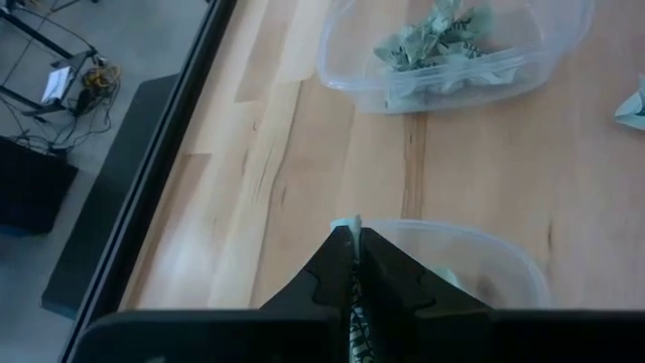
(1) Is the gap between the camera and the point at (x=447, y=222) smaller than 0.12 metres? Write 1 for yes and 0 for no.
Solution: 0
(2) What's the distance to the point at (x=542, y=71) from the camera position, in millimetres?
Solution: 190 millimetres.
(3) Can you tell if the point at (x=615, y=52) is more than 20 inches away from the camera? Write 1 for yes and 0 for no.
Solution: 0
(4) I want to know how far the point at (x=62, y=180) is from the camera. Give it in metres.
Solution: 2.035 metres.
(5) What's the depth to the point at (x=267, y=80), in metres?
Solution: 0.302 metres.
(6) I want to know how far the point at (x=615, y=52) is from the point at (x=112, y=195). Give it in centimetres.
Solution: 212.6 centimetres.
